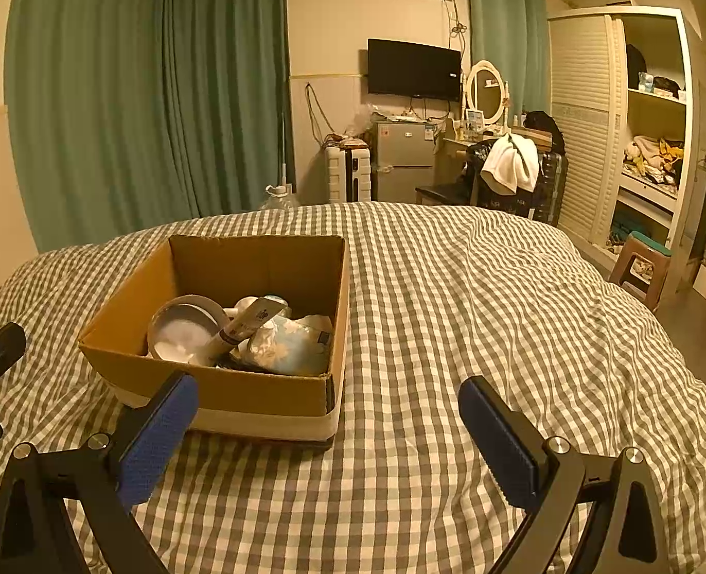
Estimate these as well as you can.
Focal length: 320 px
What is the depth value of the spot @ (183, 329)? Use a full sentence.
By my estimate, the spot @ (183, 329) is 281 millimeters from the camera.
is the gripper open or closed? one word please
open
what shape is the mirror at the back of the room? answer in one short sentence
the mirror is oval.
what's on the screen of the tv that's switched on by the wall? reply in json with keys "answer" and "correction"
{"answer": null, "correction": "the tv's screen is black, so it doesn't look switched on"}
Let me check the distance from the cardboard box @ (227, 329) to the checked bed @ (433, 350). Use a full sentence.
The actual distance between the cardboard box @ (227, 329) and the checked bed @ (433, 350) is close to 225 millimeters.
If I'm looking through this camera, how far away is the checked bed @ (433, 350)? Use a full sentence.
From the lens, the checked bed @ (433, 350) is about 352 millimeters away.
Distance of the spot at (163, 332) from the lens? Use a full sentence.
In camera coordinates, the spot at (163, 332) has a depth of 273 millimeters.
